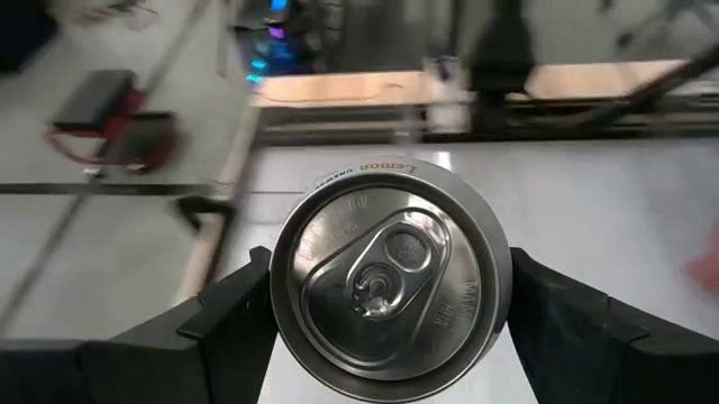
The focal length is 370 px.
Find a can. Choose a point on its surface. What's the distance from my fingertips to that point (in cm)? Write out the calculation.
Where the fingertips would meet: pixel (395, 268), depth ~ 11.0 cm
Can: pixel (390, 264), depth ~ 8.8 cm
Ahead = object depth - fingertip depth = 8.8 - 11.0 = -2.2 cm
Right of the fingertips ~ -0.3 cm
Down from the fingertips ~ -0.5 cm
Total distance = sqrt(ahead**2 + right**2 + down**2) = sqrt((-2.2)**2 + (-0.3)**2 + (-0.5)**2) = 2.3 cm
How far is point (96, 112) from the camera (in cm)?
153.0
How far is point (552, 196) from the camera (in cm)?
48.0
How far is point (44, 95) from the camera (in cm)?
229.1
